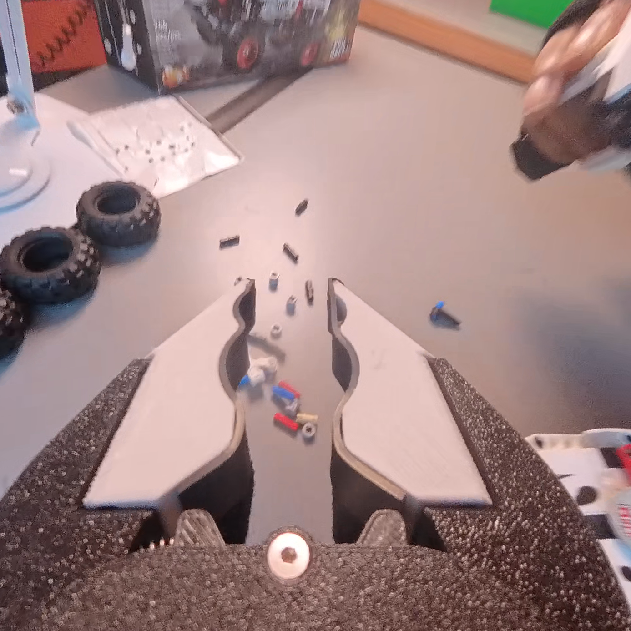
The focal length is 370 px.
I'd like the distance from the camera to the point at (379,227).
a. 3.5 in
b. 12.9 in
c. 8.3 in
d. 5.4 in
b
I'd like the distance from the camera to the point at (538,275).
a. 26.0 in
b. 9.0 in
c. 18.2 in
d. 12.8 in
d
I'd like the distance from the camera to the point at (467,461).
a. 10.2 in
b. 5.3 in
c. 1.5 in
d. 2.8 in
d
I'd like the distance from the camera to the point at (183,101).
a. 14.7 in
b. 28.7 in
a
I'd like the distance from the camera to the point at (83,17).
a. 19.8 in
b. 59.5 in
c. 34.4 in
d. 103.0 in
b
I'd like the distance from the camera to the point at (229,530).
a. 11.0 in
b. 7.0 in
b
